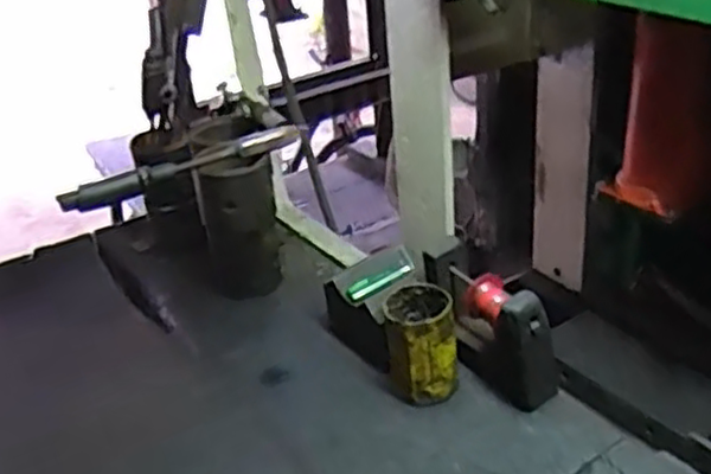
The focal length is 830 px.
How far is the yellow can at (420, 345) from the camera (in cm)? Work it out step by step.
Endpoints: (416, 283), (427, 406)
Physical size ~ 13.8 cm
Size in pixels = sqrt((427 - 416)**2 + (406 - 283)**2) = 123 px
Depth = focal length * physical size / size in pixels = 830 * 13.8 / 123 = 93.1 cm
